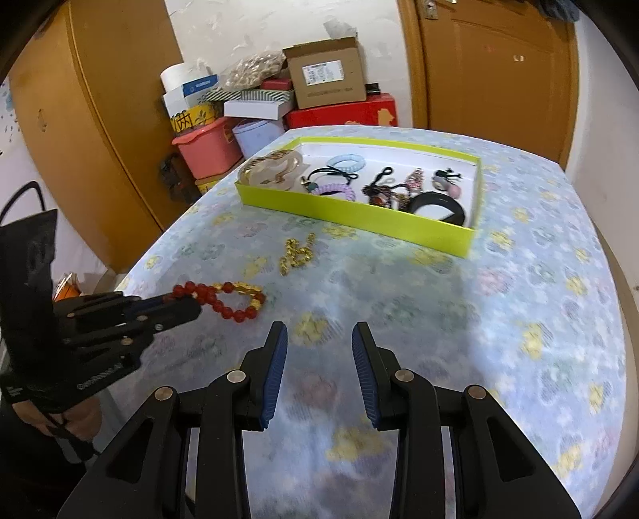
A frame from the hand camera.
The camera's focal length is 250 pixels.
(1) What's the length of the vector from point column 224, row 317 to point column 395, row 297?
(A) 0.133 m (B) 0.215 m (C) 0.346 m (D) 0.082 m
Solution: (A)
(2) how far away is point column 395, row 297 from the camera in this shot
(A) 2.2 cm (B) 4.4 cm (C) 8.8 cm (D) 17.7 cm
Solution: (D)
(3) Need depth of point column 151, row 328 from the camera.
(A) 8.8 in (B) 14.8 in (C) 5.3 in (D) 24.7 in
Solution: (C)
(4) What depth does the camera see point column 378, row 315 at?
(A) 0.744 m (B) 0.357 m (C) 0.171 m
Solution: (C)
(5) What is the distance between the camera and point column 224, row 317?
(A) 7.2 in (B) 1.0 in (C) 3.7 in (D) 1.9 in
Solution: (A)
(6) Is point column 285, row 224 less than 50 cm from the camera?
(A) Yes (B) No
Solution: (A)
